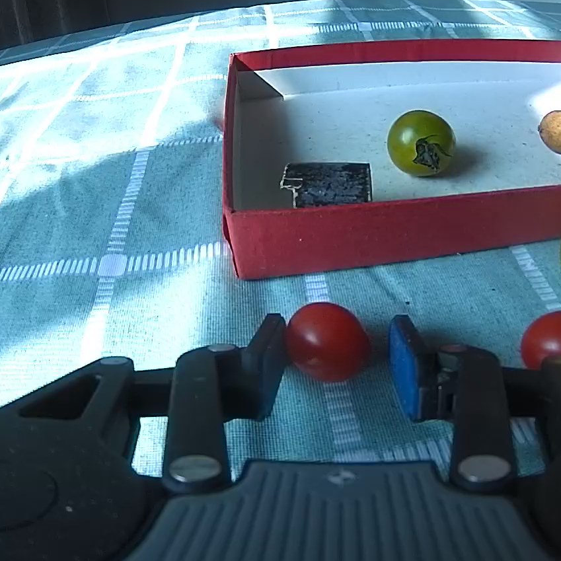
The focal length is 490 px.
The breadth of the red cherry tomato at (326, 339) is about 2.6cm.
The camera depth at the red cherry tomato at (326, 339) is 14.1cm.
